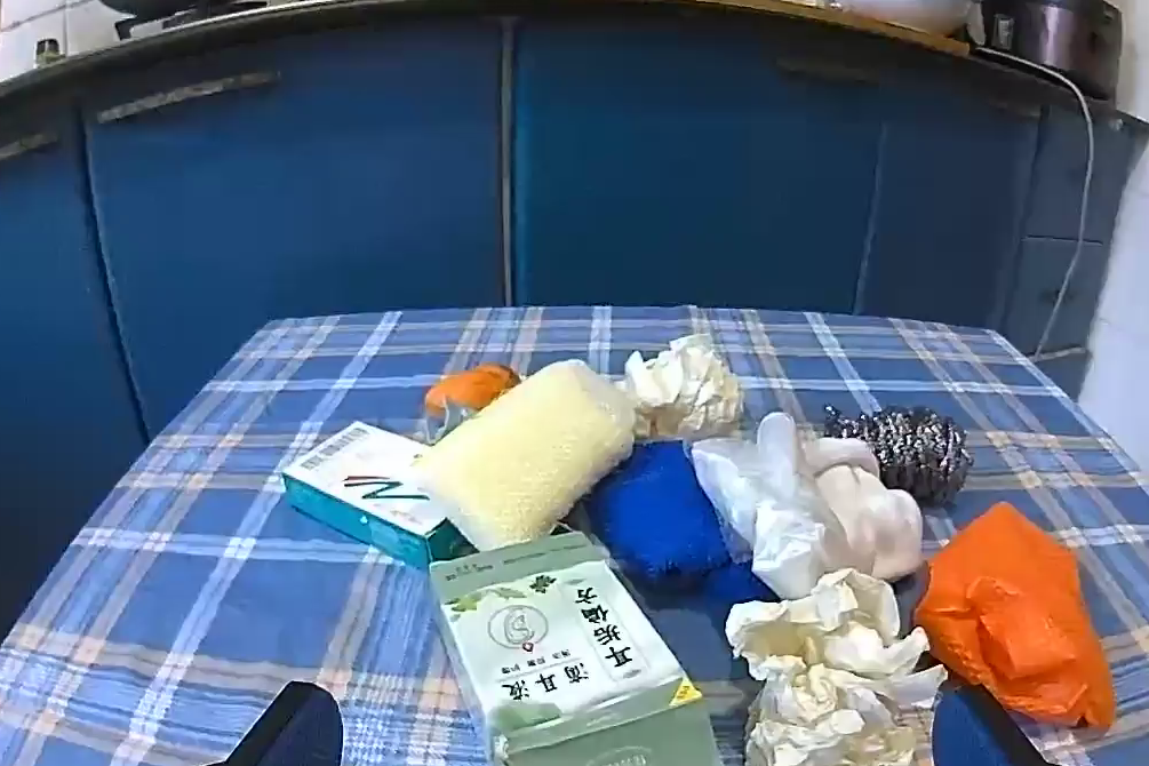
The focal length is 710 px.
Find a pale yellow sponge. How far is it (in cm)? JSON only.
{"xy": [523, 459], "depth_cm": 25.8}
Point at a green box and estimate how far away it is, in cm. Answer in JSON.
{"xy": [592, 721], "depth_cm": 17.7}
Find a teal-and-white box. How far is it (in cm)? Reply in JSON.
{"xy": [345, 484], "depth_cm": 27.3}
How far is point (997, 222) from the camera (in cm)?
95.7
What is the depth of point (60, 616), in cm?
21.9
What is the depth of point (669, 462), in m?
0.274
